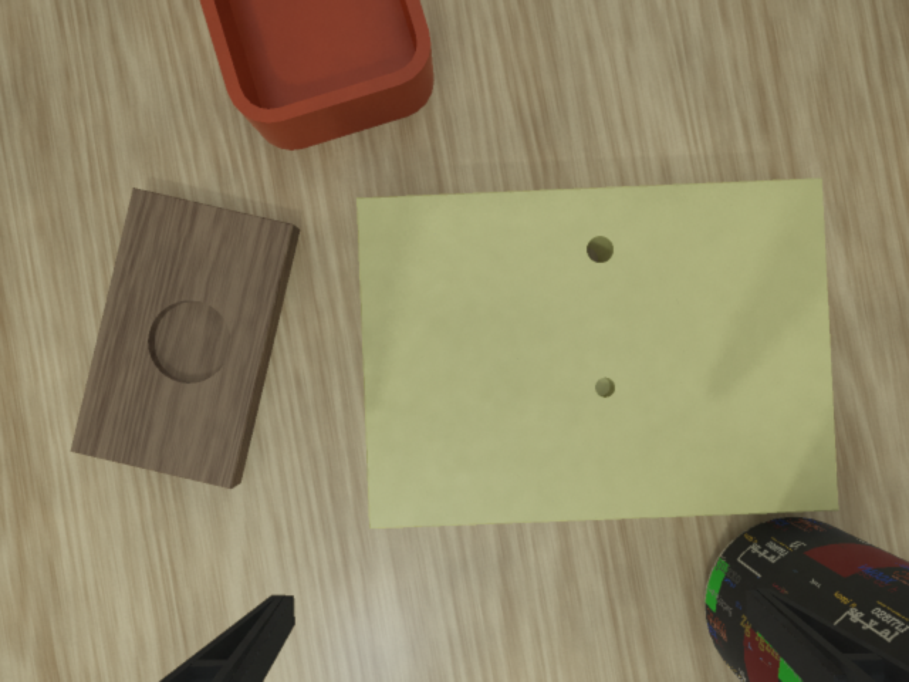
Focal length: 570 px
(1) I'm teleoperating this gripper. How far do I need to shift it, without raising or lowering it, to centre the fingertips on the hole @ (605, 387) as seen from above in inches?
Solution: approx. 2.3 in
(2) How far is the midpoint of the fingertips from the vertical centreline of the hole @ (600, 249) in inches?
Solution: approx. 3.9 in
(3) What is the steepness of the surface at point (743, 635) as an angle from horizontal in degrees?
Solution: approx. 90°
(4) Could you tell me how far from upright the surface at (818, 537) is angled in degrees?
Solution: approx. 0°
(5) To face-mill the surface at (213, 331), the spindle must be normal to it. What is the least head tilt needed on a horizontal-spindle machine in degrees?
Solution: approx. 90°
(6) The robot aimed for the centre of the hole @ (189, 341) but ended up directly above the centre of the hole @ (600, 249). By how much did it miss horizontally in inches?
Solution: approx. 5.9 in
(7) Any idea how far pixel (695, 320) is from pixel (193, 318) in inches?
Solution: approx. 7.1 in
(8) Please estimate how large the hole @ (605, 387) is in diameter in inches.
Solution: approx. 0.3 in
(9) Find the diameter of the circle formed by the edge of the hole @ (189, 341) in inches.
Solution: approx. 1.2 in
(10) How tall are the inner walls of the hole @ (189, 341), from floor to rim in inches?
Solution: approx. 0.2 in
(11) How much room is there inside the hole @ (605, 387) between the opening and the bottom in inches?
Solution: approx. 0.3 in
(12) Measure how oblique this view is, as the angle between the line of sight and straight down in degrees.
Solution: approx. 1°
